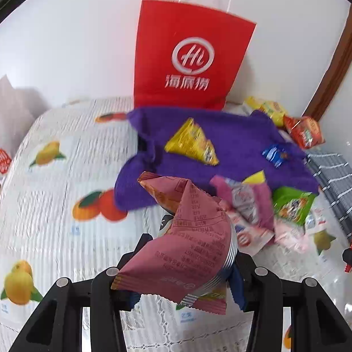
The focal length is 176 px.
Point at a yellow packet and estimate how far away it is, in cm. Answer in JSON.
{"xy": [192, 142], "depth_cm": 27.1}
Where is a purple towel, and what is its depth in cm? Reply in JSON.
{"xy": [232, 155], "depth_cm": 32.5}
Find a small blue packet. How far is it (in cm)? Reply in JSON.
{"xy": [275, 155], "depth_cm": 33.4}
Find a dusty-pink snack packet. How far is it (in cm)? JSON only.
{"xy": [189, 240], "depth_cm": 7.7}
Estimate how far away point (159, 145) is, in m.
0.31
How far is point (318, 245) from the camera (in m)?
0.24
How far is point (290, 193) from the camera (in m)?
0.23
